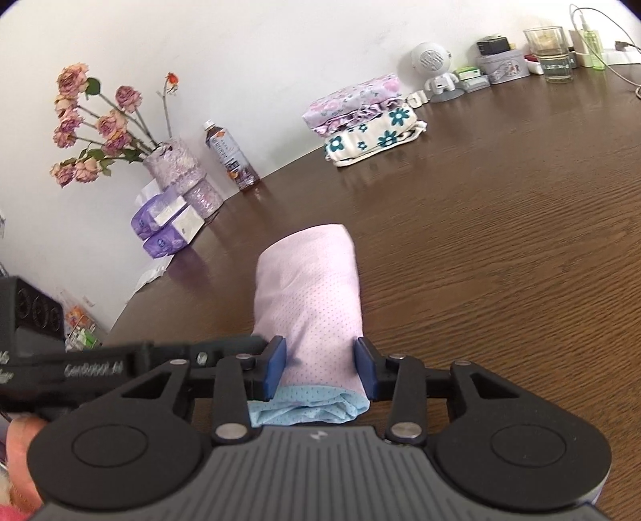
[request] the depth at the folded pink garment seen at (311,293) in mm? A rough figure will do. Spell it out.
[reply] One hundred seventy-nine millimetres
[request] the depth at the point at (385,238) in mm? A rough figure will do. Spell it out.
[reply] Two hundred seventy-four millimetres
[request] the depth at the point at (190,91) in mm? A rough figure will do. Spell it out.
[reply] Six hundred twenty-five millimetres
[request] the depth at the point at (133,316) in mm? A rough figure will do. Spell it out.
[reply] Five hundred thirty-seven millimetres
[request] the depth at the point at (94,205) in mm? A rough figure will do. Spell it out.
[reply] Nine hundred fifteen millimetres
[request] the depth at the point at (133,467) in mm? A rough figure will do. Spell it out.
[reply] Thirty-eight millimetres
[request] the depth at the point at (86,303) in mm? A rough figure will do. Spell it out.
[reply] One thousand three hundred eighty-four millimetres
